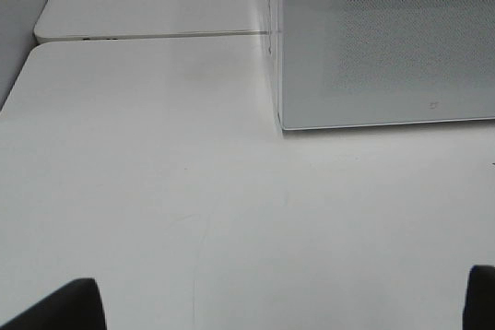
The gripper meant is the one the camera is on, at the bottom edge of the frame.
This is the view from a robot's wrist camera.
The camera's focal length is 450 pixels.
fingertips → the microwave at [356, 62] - 16 in.
